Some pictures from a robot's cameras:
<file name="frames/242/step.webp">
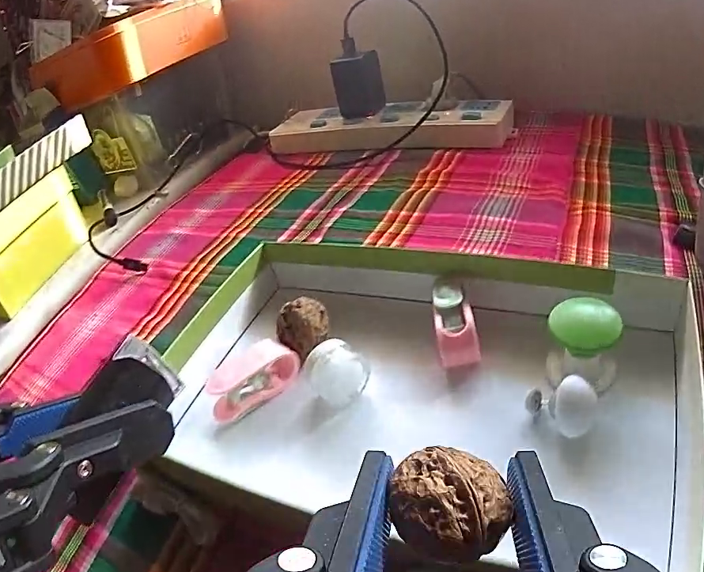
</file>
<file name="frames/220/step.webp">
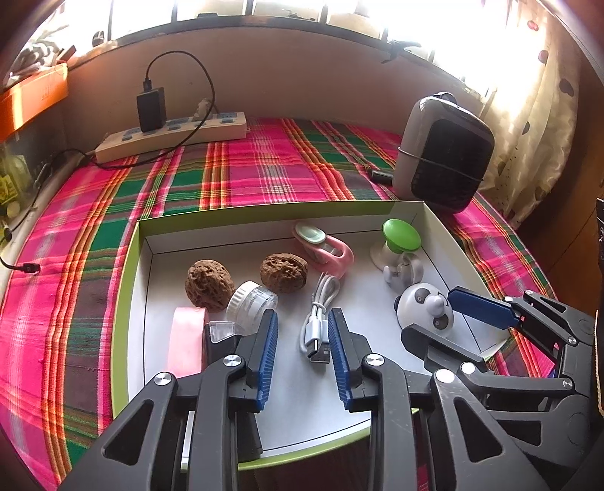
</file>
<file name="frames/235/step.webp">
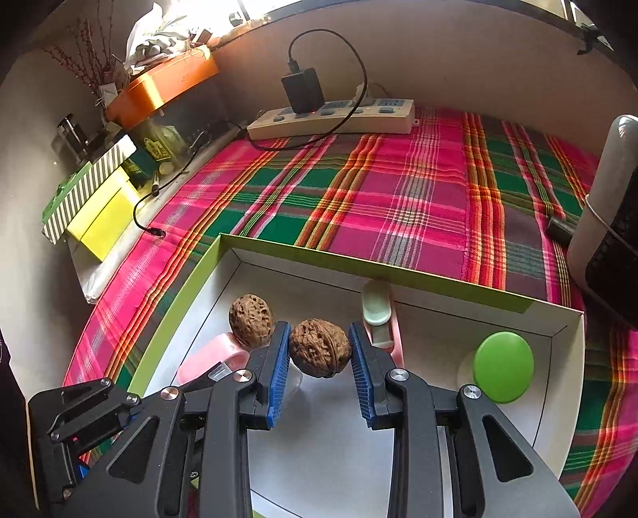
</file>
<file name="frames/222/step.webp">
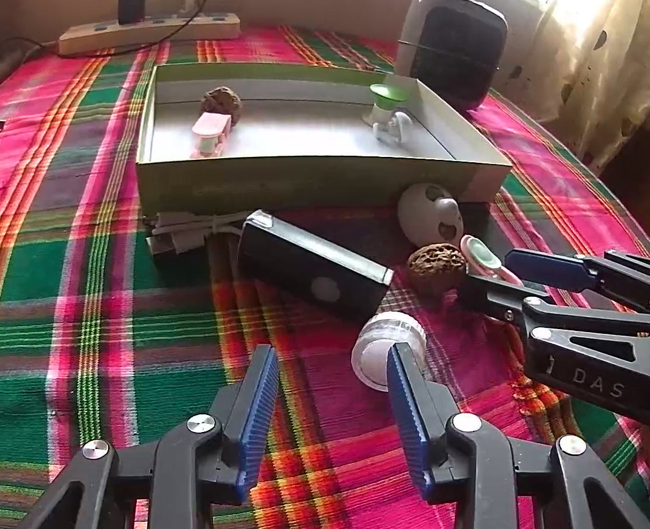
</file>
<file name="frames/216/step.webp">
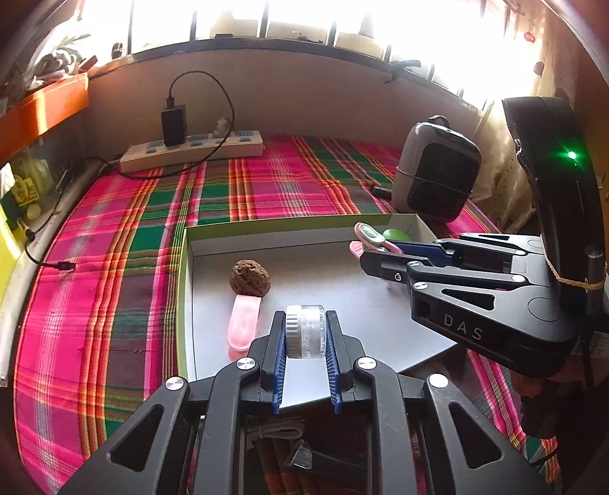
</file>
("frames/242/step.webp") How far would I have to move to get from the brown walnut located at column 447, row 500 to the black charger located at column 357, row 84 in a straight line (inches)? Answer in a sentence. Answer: I get 17.9 in.
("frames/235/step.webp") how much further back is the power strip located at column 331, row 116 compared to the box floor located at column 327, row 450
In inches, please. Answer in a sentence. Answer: The power strip located at column 331, row 116 is farther by 7.1 in.
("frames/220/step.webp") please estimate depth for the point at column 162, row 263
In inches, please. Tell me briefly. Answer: About 6.0 in from the camera.
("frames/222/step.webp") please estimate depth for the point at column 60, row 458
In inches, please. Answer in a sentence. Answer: The depth is 3.6 in.
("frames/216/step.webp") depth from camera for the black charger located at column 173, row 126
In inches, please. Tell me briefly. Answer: Close to 11.7 in.
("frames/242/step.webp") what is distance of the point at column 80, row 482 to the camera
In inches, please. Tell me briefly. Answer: About 4.6 in from the camera.
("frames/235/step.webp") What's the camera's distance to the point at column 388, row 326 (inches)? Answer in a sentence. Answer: The point at column 388, row 326 sits about 4.5 in away.
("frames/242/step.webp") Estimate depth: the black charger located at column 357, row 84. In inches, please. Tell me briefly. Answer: Somewhere near 18.6 in.
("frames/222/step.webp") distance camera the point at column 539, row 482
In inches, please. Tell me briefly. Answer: About 2.4 in.
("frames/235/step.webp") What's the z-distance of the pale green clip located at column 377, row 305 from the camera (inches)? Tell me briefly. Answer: Roughly 4.8 in from the viewpoint.
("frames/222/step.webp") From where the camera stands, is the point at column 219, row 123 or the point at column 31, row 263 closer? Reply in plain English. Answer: The point at column 31, row 263, by the look of it.
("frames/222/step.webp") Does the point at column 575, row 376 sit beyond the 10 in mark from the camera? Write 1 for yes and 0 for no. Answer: 0
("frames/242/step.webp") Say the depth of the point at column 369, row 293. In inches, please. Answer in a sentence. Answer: I'd estimate 11.2 in.
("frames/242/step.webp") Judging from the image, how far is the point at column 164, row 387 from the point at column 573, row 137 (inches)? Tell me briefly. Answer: approx 16.5 in
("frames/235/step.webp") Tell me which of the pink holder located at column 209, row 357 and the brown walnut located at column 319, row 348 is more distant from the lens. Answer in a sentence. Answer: It's the pink holder.
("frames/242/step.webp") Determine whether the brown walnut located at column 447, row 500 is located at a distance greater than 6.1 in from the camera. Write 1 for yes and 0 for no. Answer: 0
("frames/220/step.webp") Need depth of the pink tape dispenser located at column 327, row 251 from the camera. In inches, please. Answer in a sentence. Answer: That's 6.3 in.
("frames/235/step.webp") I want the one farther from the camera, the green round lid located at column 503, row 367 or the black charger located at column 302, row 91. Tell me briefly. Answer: Farther: the black charger
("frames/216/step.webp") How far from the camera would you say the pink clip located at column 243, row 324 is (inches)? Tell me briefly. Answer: Roughly 5.6 in from the viewpoint.
